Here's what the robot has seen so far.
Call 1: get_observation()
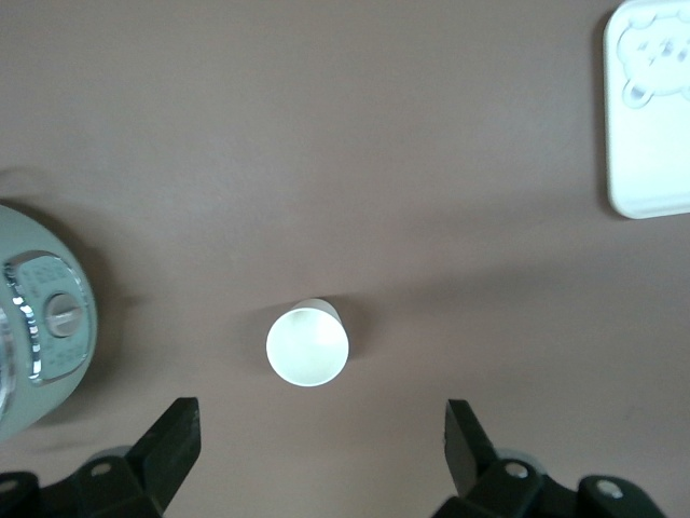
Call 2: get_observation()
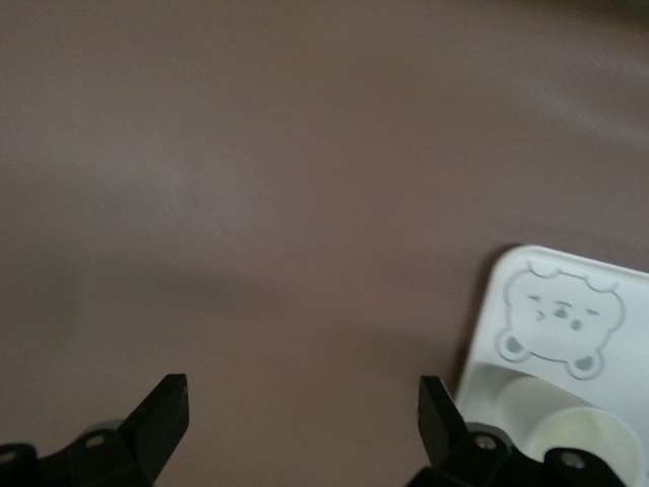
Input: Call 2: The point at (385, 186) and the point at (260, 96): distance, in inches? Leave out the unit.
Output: 5.4
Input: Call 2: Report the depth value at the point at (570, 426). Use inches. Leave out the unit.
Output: 10.6
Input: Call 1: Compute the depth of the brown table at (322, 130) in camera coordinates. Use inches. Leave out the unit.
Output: 17.4
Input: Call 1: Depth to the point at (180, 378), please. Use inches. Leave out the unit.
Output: 18.9
